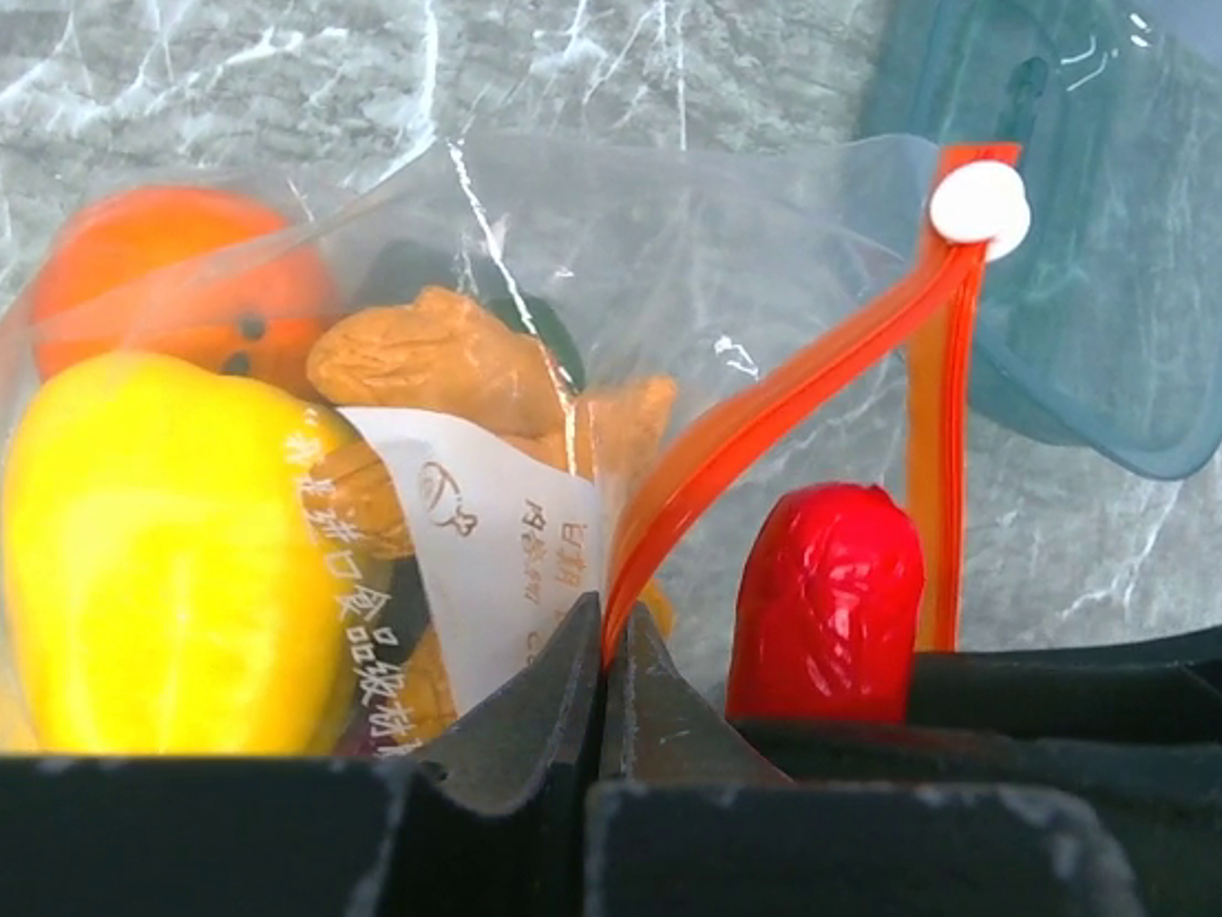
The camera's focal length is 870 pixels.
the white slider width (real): 0.017m
